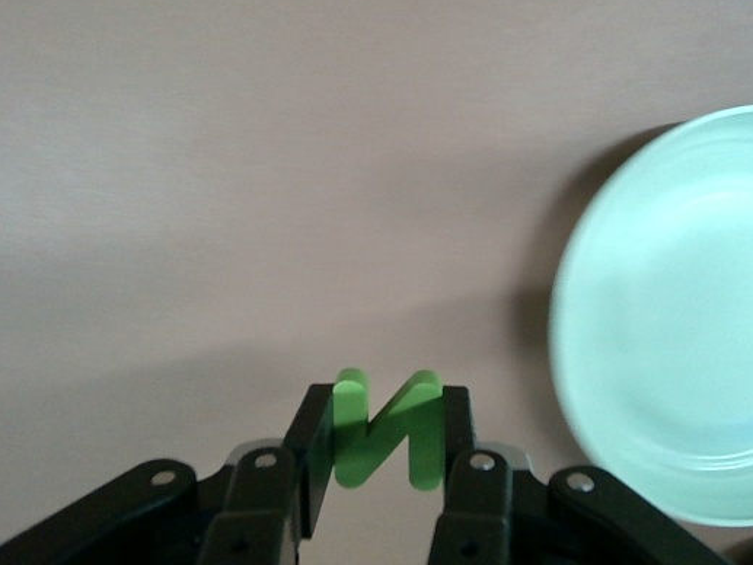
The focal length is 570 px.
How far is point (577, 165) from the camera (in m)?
0.269
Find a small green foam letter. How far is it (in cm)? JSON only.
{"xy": [412, 415], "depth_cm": 15.2}
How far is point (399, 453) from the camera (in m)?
0.270
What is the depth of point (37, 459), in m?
0.250
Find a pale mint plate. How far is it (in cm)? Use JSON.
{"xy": [717, 306], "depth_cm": 28.0}
